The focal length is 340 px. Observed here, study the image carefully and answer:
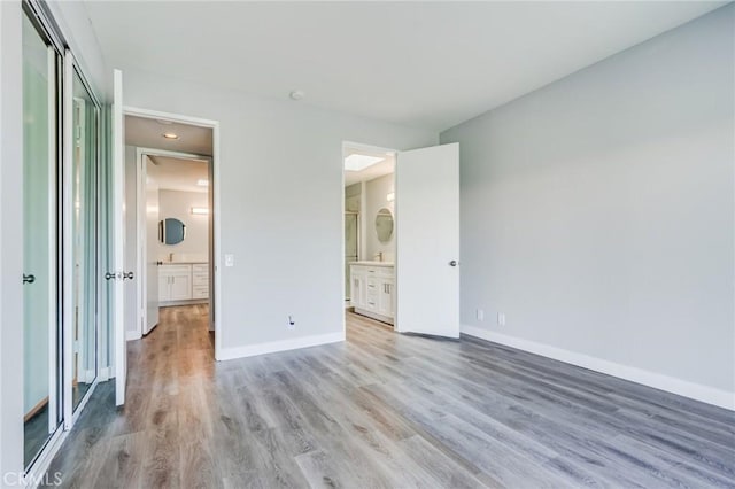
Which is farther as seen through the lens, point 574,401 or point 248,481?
point 574,401

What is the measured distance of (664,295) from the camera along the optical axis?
8.40ft

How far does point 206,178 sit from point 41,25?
4.62 metres

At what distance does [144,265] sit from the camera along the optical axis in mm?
4285

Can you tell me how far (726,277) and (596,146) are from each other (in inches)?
53.0

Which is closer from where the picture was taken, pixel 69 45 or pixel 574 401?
pixel 69 45

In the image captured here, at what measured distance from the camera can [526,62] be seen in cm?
293

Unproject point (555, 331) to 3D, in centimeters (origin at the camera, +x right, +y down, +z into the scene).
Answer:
(182, 84, 329)

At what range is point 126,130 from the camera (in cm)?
368

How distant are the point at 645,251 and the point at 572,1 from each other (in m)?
1.90

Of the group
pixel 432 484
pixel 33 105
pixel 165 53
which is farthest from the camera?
pixel 165 53

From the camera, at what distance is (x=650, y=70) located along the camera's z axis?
8.64 ft

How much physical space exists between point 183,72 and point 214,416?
2.85 m

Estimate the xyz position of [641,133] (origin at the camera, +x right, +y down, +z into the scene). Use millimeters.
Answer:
(2167, -877, 2689)

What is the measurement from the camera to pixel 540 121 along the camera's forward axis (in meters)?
3.44

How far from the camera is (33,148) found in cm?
185

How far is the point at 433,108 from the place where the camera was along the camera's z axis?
3908 mm

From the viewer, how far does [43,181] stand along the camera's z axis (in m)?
1.92

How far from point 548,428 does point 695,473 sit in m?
0.63

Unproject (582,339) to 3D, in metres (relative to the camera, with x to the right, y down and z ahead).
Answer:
(1.95, 0.86, 3.07)

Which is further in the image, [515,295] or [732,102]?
[515,295]

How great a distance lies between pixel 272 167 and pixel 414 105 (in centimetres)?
170

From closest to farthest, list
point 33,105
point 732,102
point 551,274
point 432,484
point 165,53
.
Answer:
point 432,484 → point 33,105 → point 732,102 → point 165,53 → point 551,274
